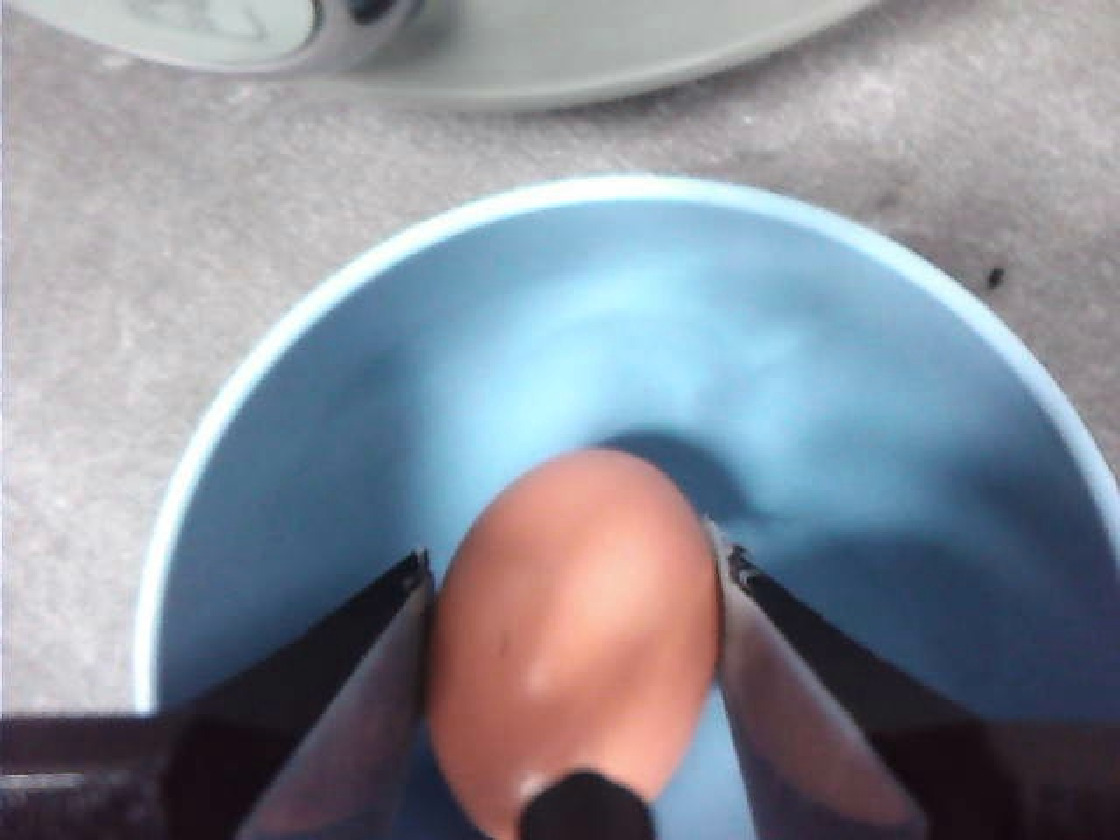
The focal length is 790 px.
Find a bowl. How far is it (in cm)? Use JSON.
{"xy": [833, 401], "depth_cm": 12.3}
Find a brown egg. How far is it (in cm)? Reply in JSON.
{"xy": [578, 625], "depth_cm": 10.1}
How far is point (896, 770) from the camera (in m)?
0.076
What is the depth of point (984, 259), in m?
0.147
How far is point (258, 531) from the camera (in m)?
0.114
